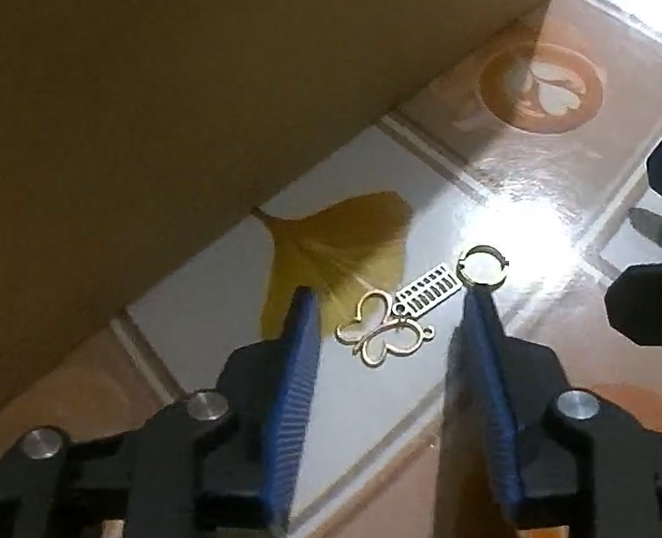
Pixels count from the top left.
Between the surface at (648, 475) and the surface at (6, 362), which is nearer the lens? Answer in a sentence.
Between the surface at (6, 362) and the surface at (648, 475), the lens is nearest to the surface at (648, 475).
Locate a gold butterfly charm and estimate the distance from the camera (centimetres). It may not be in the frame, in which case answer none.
(384, 332), 13.1 centimetres
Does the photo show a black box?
no
